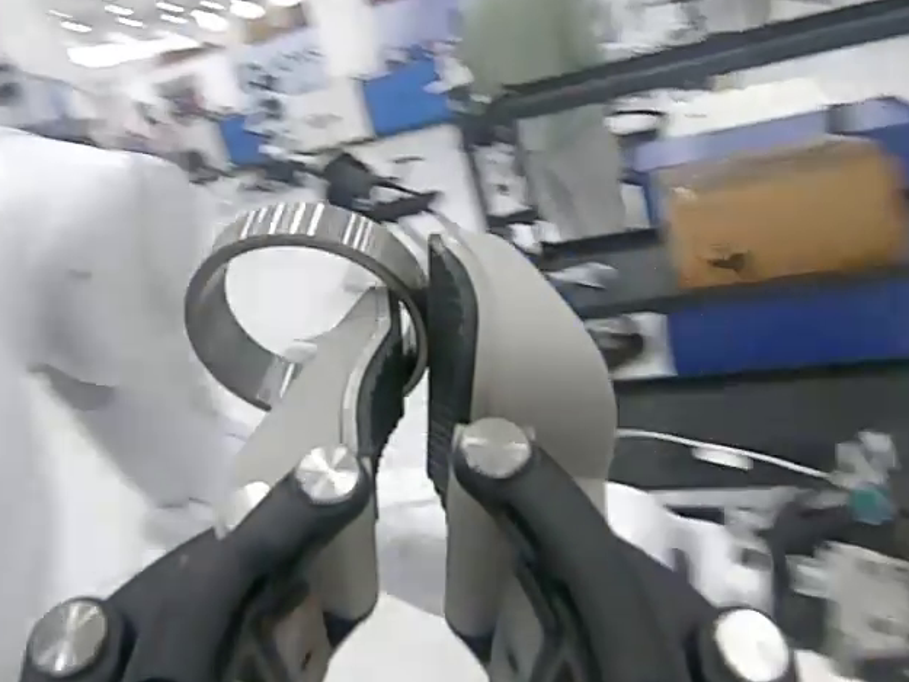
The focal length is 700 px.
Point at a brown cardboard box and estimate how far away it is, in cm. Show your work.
Location: (823, 205)
Edges: (776, 149), (791, 276)
Size in pixels = √((791 − 776)² + (276 − 149)²) = 128 px
True size ≈ 18.9 cm
Distance from the camera = focal length × true size / size in pixels = 700 × 18.9 / 128 = 103.4 cm
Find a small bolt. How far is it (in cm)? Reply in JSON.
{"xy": [67, 637], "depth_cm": 7.0}
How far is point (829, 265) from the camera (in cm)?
99.7
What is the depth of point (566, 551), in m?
0.076
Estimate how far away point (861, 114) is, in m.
1.484
